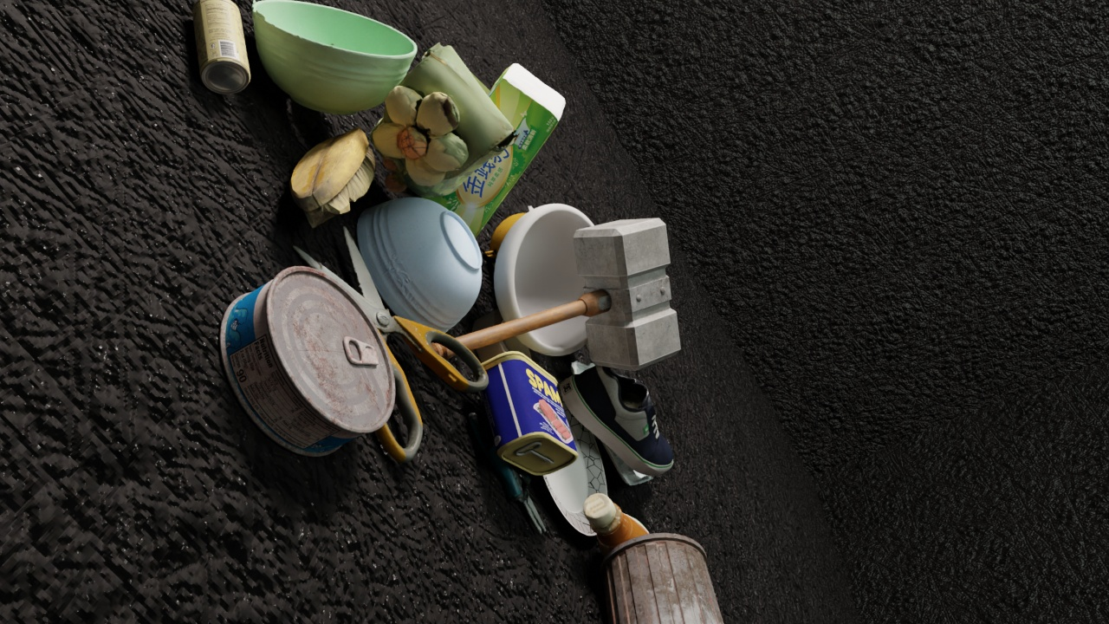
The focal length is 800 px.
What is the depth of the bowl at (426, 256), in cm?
80.3
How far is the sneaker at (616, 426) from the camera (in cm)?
102.6
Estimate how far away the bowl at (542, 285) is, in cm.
94.2
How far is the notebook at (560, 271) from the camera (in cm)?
115.8
